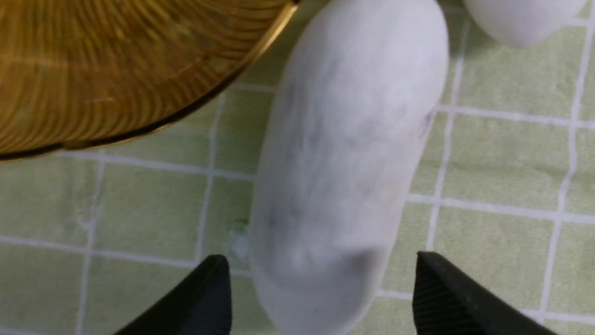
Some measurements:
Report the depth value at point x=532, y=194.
about 0.168 metres

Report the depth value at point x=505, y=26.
about 0.149 metres

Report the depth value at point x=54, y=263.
about 0.181 metres

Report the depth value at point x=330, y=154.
about 0.121 metres

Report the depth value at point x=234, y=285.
about 0.177 metres

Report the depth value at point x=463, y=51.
about 0.169 metres

